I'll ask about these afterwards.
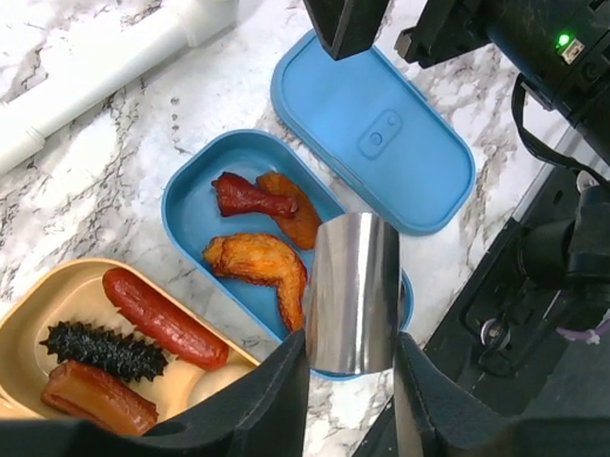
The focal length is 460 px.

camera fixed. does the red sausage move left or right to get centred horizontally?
right
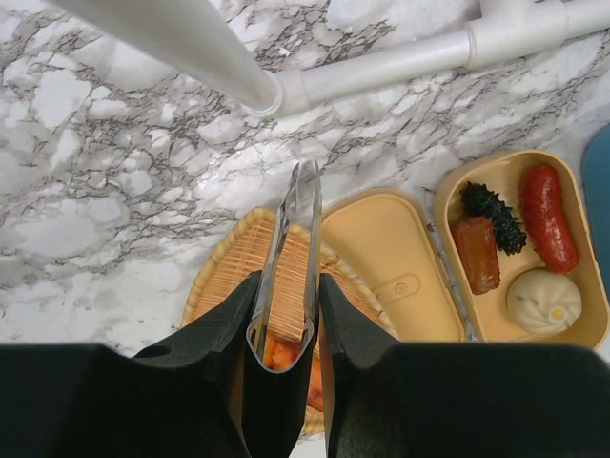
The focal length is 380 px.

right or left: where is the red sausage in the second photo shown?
right
